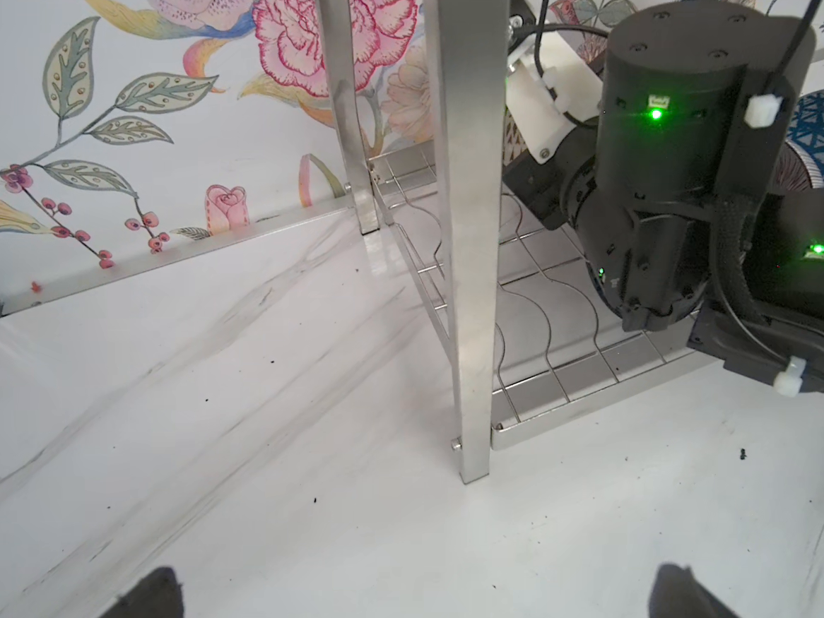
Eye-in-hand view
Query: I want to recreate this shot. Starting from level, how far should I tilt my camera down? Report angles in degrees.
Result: 52
